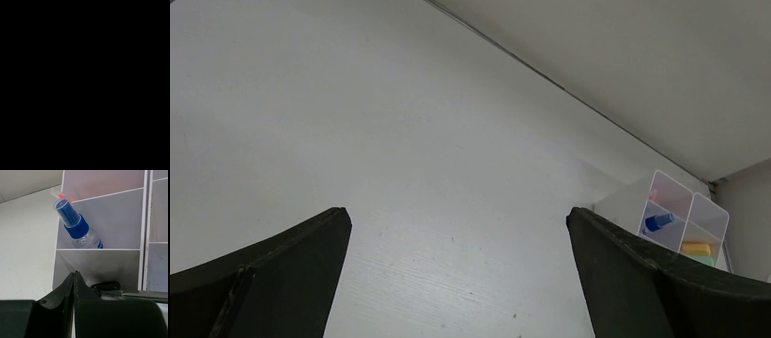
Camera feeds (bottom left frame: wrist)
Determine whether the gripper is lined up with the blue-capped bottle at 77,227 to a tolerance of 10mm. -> Nope
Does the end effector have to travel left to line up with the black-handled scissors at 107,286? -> Nope
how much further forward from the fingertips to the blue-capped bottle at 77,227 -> Around 35mm
